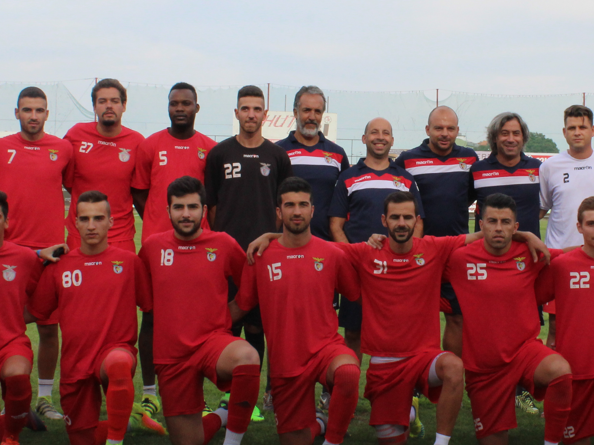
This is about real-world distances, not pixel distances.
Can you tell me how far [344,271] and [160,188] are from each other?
1675 millimetres

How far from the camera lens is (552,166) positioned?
618 centimetres

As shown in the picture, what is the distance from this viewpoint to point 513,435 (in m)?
5.60

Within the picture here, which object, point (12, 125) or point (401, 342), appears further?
point (12, 125)

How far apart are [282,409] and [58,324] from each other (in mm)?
1702

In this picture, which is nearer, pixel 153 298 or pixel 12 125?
pixel 153 298

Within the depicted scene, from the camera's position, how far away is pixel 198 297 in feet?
17.5

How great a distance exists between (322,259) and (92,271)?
4.09 ft

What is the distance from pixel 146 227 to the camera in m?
6.37

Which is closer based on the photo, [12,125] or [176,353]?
[176,353]

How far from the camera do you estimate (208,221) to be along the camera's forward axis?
630 cm

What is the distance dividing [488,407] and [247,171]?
218 centimetres

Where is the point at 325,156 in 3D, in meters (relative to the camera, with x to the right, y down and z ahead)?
(0.20, -0.45, 6.45)

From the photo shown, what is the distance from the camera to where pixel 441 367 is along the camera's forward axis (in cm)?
497

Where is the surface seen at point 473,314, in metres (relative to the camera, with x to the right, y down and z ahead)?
(0.97, 0.51, 5.15)

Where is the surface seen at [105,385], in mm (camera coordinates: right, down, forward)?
(-993, 855, 5204)

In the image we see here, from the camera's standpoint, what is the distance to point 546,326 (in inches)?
409

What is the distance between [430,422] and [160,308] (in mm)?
1951

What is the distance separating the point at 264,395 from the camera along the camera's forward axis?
6.63 meters

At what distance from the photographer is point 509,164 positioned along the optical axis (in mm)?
6117

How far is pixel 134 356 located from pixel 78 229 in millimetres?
848
